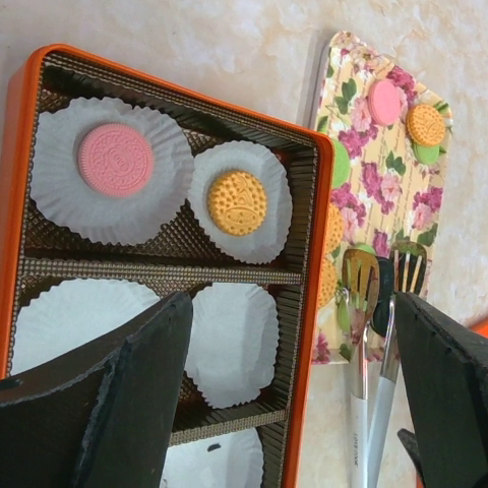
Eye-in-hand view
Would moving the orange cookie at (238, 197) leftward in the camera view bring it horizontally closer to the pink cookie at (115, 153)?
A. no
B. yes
B.

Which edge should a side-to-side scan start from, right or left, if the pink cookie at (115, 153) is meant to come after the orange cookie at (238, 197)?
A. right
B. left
A.

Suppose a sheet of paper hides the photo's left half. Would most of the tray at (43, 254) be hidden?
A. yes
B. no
A.

